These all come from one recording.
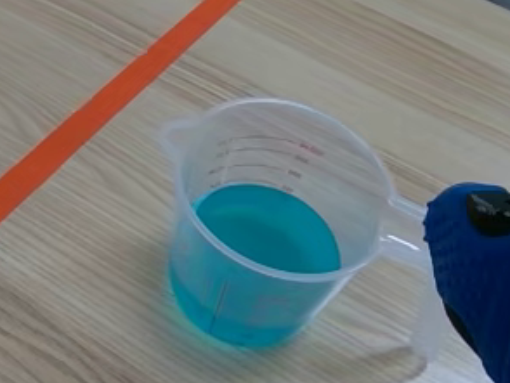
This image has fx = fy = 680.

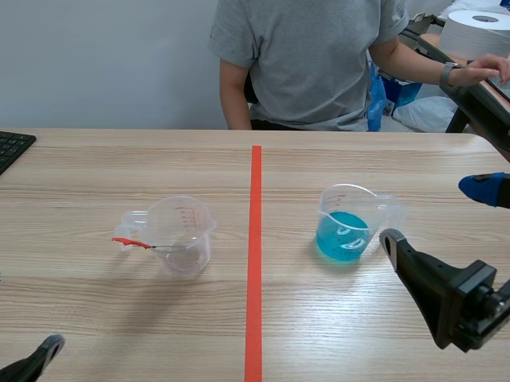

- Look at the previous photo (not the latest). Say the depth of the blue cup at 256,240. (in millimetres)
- 332 mm.
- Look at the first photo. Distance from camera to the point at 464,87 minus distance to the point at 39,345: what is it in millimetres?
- 162 mm.
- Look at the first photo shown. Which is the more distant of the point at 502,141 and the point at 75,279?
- The point at 502,141.
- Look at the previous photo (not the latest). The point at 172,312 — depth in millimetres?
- 329 mm.
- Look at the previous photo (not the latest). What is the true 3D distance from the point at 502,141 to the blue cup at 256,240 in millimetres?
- 200 mm.
